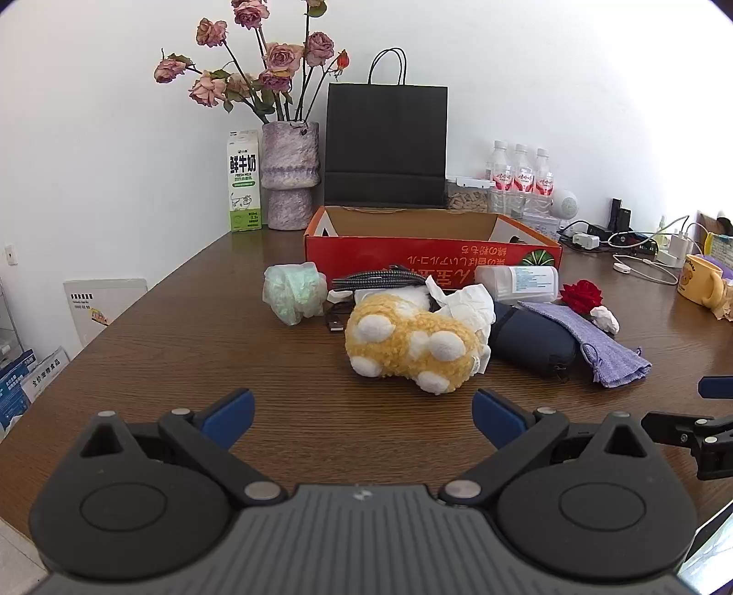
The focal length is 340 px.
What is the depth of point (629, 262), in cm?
63.7
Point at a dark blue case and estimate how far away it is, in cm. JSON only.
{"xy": [532, 341], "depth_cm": 26.7}
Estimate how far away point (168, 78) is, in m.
0.501
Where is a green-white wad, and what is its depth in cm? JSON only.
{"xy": [293, 293], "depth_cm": 31.1}
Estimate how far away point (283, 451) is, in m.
0.195
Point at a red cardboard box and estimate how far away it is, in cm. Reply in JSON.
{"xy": [431, 256], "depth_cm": 39.2}
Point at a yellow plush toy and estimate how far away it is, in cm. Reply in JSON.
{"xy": [408, 343], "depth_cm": 23.8}
